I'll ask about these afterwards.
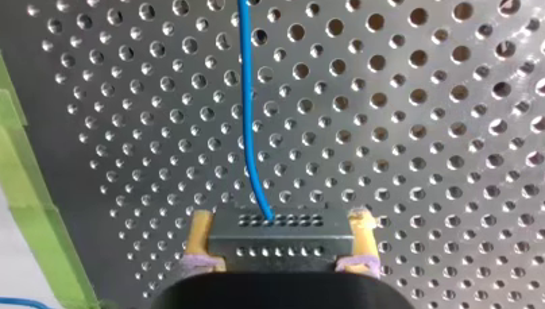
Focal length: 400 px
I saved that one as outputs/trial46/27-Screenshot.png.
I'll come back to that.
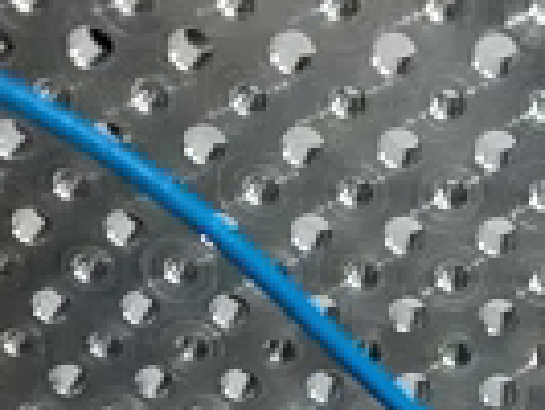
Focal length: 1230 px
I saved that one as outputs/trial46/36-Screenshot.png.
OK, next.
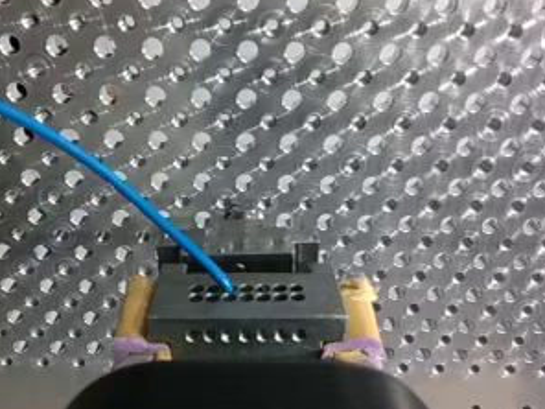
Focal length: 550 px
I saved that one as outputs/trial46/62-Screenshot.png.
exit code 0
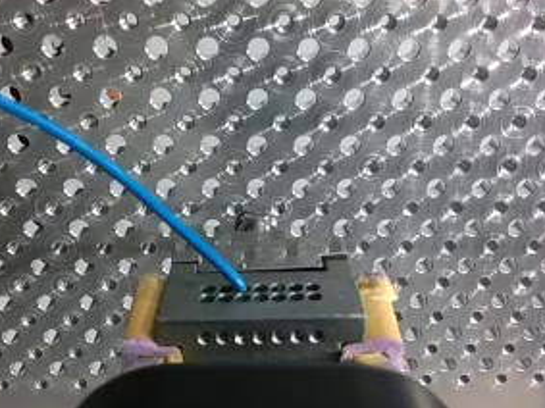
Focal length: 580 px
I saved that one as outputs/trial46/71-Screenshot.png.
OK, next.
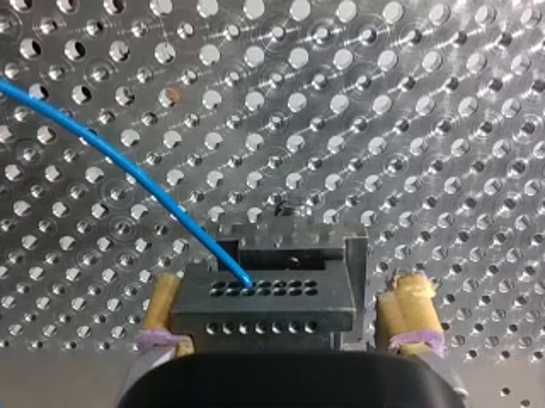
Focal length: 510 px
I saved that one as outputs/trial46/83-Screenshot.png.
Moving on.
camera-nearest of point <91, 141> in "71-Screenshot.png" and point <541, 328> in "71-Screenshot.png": Point <91, 141> in "71-Screenshot.png".
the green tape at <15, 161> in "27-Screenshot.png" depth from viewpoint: 29.3 cm.
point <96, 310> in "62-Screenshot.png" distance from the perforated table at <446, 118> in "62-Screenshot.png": 20.1 cm.
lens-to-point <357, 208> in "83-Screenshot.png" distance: 27.1 cm.
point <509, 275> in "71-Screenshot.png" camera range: 28.9 cm.
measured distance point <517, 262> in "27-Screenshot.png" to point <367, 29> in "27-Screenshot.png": 17.1 cm.
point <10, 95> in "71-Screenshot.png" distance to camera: 23.8 cm.
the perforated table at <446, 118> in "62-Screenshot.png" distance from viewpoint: 26.0 cm.
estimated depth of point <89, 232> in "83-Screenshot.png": 28.0 cm.
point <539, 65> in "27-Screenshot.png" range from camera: 19.7 cm.
